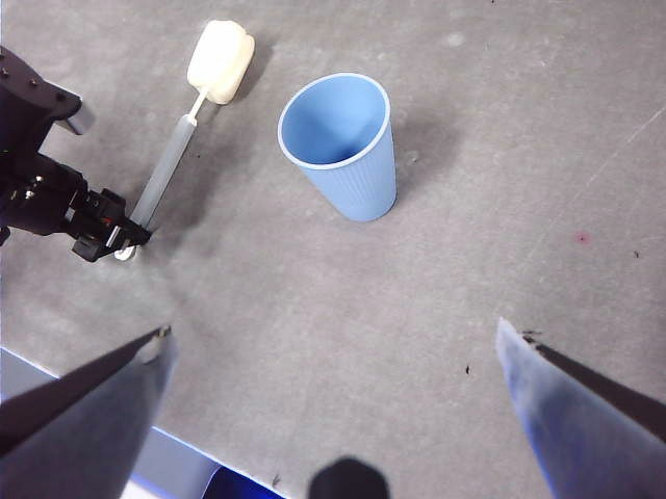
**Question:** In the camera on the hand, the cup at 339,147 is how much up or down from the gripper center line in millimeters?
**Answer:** up: 10 mm

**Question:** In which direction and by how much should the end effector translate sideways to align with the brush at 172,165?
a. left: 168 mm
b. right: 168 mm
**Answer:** a. left: 168 mm

